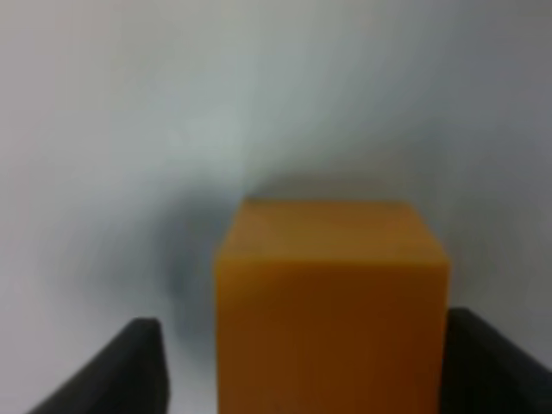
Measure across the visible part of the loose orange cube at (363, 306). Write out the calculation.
Actual size ≈ 4.2 cm
Endpoints: (216, 306), (446, 306)
Size in the image = 446 - 216 = 230 px
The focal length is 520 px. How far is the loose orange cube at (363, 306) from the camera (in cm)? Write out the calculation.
Distance from the camera = focal length · actual size / size in the image = 520 · 4.2 / 230 = 9.5 cm
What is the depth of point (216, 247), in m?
0.14
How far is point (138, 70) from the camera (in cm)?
12.9
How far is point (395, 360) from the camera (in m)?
0.10
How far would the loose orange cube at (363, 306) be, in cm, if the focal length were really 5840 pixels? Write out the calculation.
Distance from the camera = focal length · actual size / size in the image = 5840 · 4.2 / 230 = 106.6 cm
